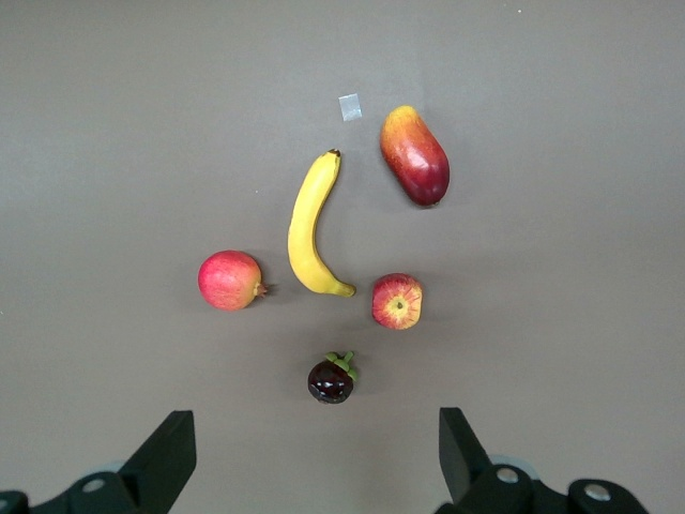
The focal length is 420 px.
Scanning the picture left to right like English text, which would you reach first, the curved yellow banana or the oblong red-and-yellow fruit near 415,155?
the curved yellow banana
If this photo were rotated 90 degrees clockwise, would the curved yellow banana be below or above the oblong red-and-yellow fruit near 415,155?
above
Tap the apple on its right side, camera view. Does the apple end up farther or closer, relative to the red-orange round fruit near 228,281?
closer
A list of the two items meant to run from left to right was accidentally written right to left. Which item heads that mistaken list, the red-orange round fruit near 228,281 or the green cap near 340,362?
the green cap
